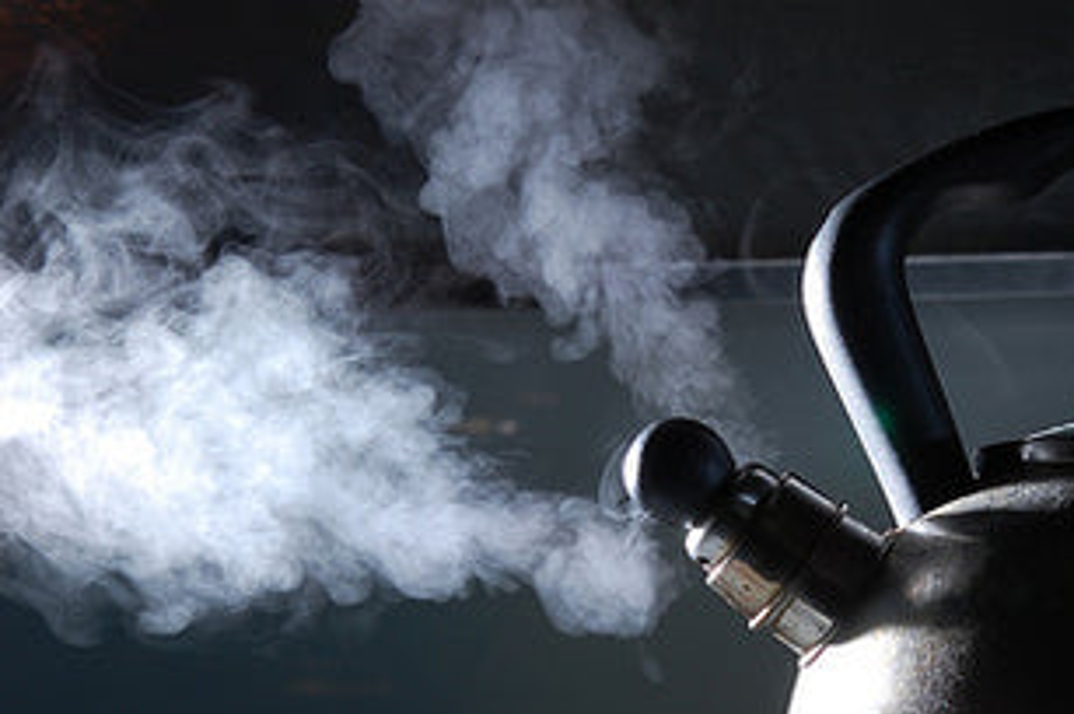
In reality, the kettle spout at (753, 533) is 33 mm wide.
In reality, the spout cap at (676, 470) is 25 mm wide.
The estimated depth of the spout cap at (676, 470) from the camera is 804 mm.
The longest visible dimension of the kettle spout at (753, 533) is 64 mm.
